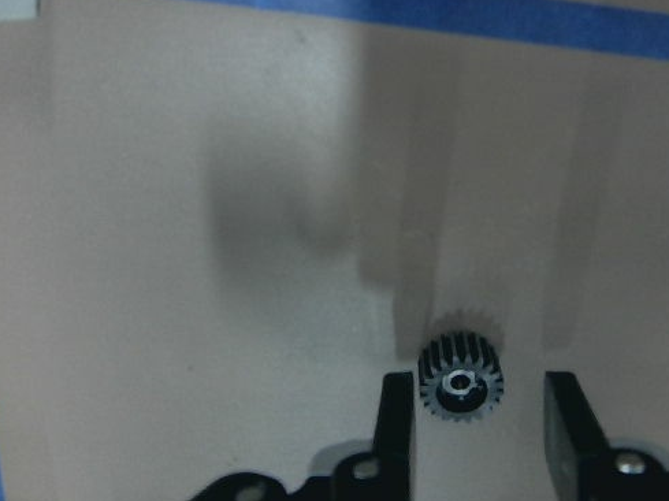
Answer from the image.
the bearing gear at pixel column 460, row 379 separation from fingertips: 0.009 m
